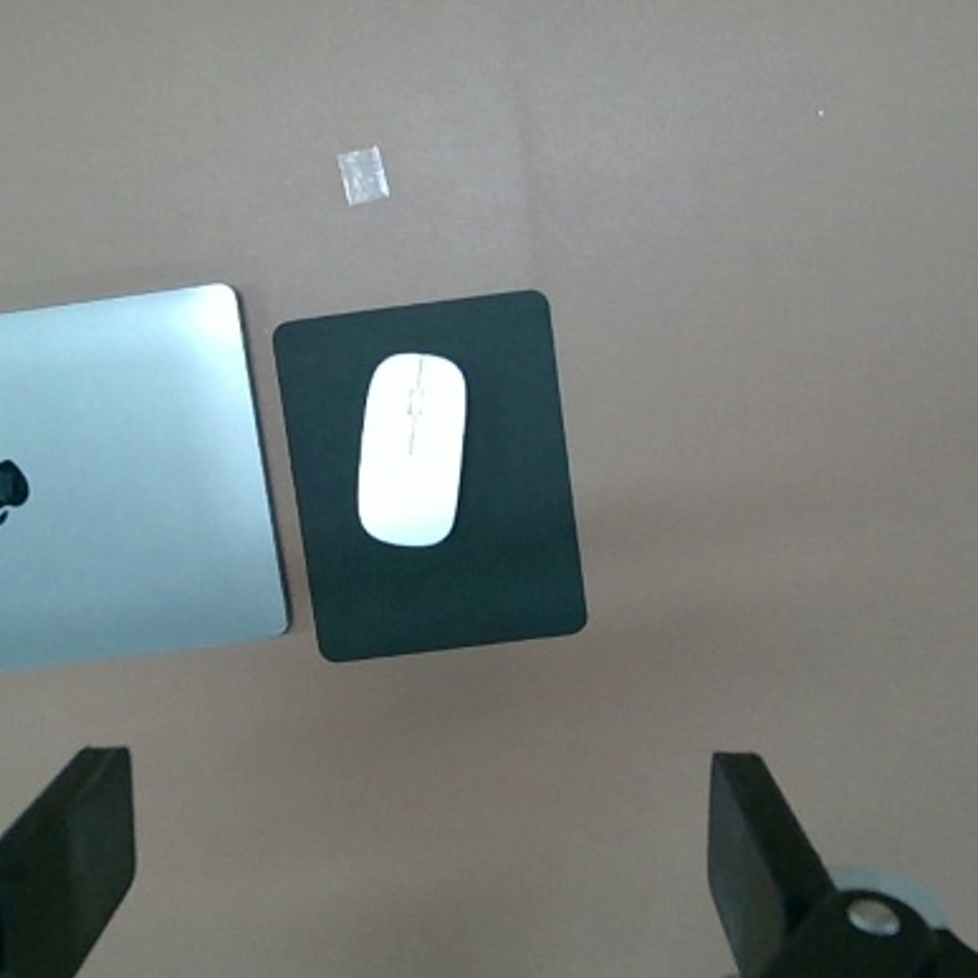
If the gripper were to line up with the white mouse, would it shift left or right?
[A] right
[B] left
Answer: B
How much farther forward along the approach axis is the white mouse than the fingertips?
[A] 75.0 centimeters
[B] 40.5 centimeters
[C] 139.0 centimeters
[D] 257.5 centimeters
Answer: B
